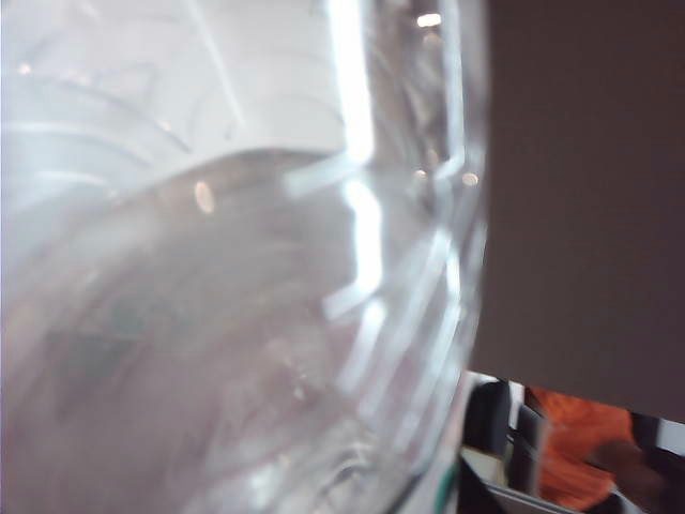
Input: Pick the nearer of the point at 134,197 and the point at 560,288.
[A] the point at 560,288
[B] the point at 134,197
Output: [B]
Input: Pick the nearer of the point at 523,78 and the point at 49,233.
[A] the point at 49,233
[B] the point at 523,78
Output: [A]
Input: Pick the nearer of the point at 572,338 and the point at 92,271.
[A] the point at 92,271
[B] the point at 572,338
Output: [A]
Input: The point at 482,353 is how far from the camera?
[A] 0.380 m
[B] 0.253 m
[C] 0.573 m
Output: [C]
